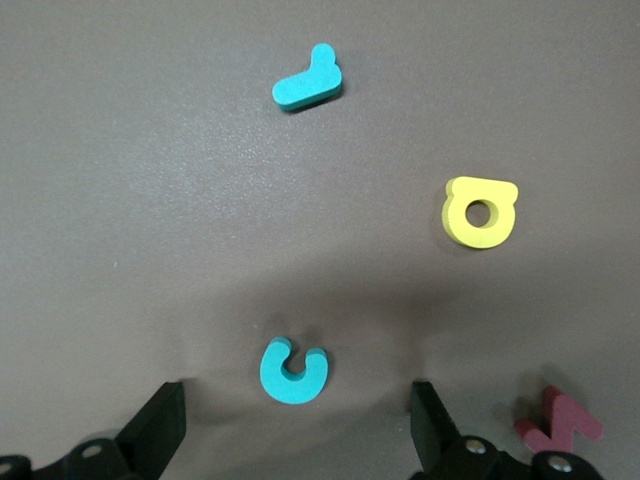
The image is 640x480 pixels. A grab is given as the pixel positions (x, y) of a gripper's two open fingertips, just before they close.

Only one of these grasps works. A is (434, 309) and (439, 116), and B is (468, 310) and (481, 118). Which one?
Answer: B

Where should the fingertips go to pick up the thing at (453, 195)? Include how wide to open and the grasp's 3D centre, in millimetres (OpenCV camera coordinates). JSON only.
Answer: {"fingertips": [[412, 211], [536, 219]], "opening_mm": 46, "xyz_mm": [56, -11, 143]}

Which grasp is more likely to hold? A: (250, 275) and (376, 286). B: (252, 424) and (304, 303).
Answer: B

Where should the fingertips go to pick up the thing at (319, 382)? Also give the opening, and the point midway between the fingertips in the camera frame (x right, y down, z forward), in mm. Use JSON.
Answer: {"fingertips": [[233, 357], [355, 383]], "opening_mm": 47, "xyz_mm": [-11, 48, 145]}

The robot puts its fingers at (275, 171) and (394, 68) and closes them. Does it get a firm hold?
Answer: No

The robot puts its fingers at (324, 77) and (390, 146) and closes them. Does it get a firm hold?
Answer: No

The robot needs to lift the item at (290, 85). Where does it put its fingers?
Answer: [[275, 49], [345, 126]]

